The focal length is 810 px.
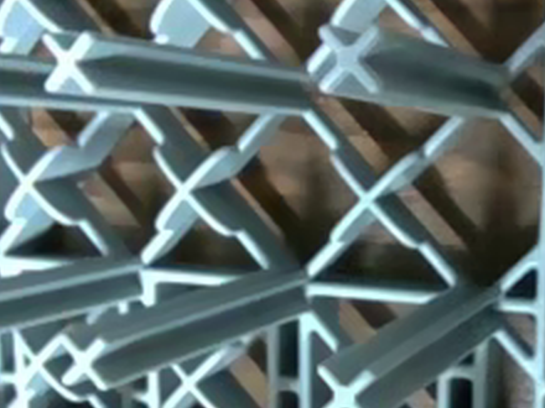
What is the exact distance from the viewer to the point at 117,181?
0.254 meters

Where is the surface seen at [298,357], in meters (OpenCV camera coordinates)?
(0.008, 0.043, 0.227)

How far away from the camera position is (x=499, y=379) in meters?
0.198

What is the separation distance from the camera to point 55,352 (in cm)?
25.5

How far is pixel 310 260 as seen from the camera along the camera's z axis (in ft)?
0.741

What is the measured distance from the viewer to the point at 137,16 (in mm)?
246

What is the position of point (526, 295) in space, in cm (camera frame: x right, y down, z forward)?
(6.3, 2.2, 19.2)

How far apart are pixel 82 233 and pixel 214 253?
0.148 ft

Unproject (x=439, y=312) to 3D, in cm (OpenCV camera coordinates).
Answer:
(3.8, 2.5, 17.9)

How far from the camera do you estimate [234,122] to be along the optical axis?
235mm

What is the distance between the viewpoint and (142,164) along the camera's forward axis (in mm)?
250

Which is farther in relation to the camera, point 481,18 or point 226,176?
point 226,176

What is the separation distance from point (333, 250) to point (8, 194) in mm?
112

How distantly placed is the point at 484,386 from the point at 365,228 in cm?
5.3

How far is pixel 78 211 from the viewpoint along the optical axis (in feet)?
0.835

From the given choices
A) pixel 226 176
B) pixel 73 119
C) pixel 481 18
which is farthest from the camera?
pixel 73 119

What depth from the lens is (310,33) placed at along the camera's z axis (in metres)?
0.224

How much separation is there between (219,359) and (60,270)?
49 millimetres

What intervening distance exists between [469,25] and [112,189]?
0.116 meters

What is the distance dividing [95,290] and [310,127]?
2.98 inches

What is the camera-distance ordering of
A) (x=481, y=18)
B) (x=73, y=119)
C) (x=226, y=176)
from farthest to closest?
(x=73, y=119) → (x=226, y=176) → (x=481, y=18)
